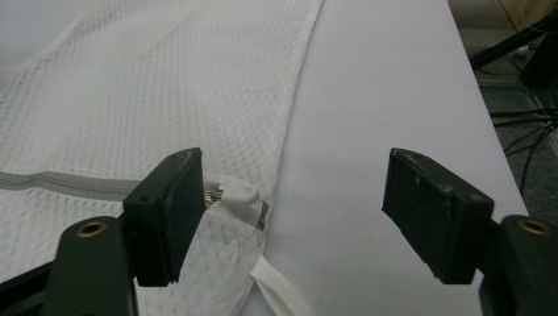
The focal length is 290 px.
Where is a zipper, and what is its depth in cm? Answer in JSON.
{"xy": [59, 182], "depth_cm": 18.9}
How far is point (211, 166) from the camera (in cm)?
18.7
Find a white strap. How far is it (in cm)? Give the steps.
Location: (279, 290)
Opposite edges: (266, 300), (289, 283)
Span in the image = √((289 − 266)² + (300 − 283)²) = 29 px
True span ≈ 1.3 cm
Depth = focal length × true span ÷ span in the image = 290 × 1.3 ÷ 29 = 13.0 cm
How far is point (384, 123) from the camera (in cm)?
19.5
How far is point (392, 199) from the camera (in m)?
0.099
